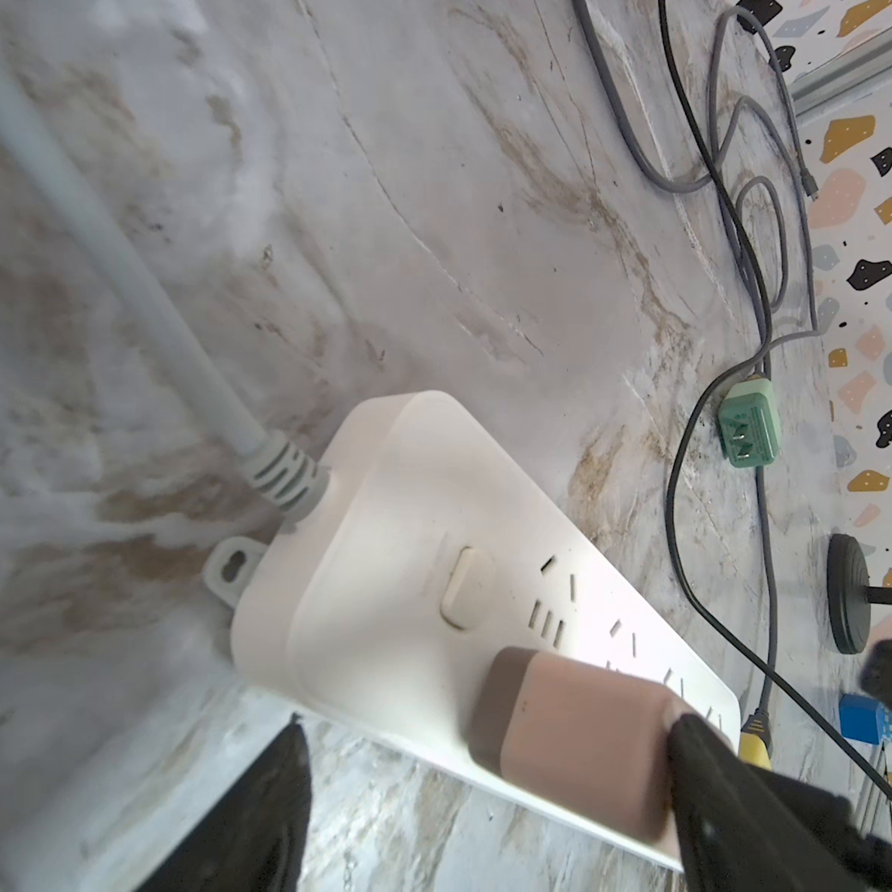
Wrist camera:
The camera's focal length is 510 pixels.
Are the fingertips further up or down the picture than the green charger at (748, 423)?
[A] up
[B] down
B
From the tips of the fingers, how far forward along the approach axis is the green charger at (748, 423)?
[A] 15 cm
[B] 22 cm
B
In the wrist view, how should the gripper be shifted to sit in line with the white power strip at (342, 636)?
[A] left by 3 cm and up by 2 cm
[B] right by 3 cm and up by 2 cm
A
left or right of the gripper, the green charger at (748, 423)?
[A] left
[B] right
B
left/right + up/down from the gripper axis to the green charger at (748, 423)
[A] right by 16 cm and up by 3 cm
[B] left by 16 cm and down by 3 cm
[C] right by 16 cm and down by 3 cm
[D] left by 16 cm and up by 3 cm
C
